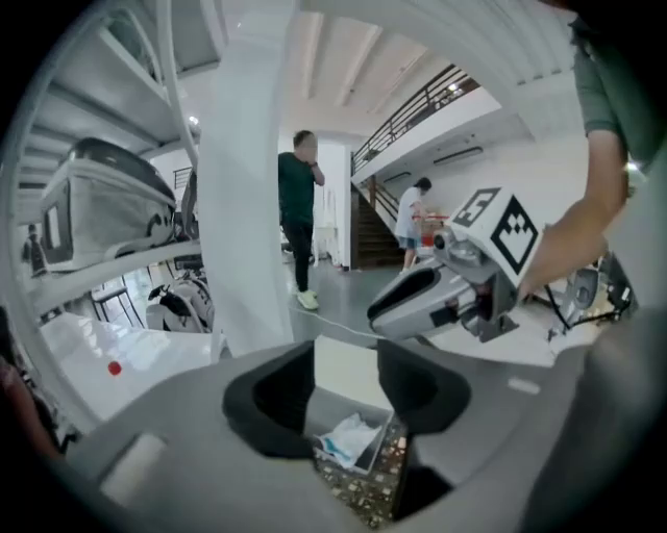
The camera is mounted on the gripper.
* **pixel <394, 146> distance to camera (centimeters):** 304
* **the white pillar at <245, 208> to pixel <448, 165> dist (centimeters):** 440
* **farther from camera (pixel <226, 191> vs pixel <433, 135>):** pixel <433, 135>
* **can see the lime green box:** N
